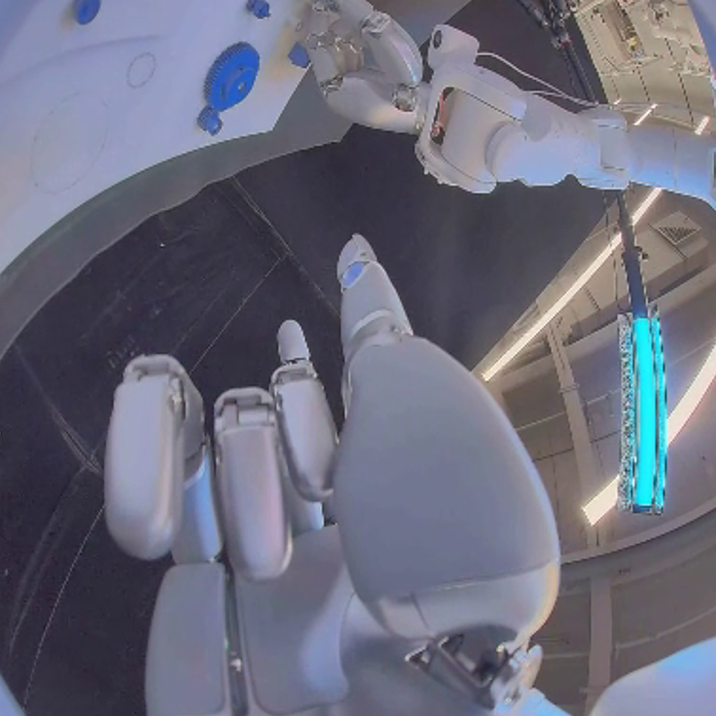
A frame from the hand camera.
**Say whether the spot at pixel x=199, y=305 sits closer to the lens than the spot at pixel x=506, y=237 does. Return JSON.**
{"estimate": true}

**Say whether the spot at pixel x=574, y=203 sits closer to the lens than the spot at pixel x=554, y=391 does. Return JSON.**
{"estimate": true}

**Say whether the spot at pixel x=167, y=179 sits closer to the lens than the spot at pixel x=572, y=429 does. Return JSON.**
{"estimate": true}

